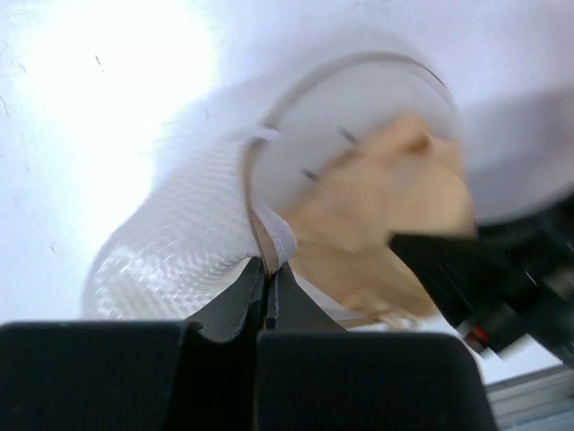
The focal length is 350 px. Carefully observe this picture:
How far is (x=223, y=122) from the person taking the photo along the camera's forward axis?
0.777 ft

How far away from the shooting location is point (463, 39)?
238 mm

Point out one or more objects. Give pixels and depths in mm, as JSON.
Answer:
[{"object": "bra", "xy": [377, 216], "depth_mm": 259}]

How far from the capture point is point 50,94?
0.706 feet

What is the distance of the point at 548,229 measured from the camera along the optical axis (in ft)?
0.547

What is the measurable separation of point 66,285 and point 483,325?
0.291 meters

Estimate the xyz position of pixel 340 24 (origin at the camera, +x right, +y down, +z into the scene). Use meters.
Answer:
(0.035, -0.124, 0.223)

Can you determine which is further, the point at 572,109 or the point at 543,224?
the point at 572,109

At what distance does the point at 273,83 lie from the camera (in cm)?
23.2

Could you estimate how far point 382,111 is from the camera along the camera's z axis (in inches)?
9.78

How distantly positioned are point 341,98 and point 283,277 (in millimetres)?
168

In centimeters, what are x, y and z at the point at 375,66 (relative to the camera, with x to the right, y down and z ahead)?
(6.1, -10.2, 23.7)

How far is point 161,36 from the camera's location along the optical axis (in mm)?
212

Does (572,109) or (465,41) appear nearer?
(465,41)

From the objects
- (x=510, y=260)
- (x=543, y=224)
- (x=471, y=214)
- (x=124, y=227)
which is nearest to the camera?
(x=543, y=224)

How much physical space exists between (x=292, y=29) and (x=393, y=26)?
2.63 inches

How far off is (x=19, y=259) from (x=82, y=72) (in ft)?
0.471

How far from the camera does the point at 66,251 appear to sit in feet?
0.838
